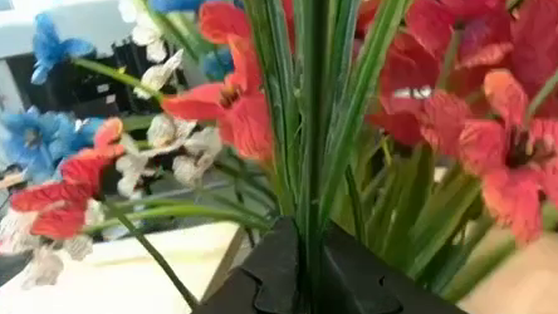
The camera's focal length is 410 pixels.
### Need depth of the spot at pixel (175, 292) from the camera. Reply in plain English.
The image puts the spot at pixel (175, 292) at a depth of 9.6 in.

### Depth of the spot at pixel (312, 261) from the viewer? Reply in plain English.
The range from the camera to the spot at pixel (312, 261) is 3.6 in.

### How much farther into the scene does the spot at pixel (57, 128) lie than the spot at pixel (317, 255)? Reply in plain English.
In this image, the spot at pixel (57, 128) is behind the spot at pixel (317, 255) by roughly 3.5 in.

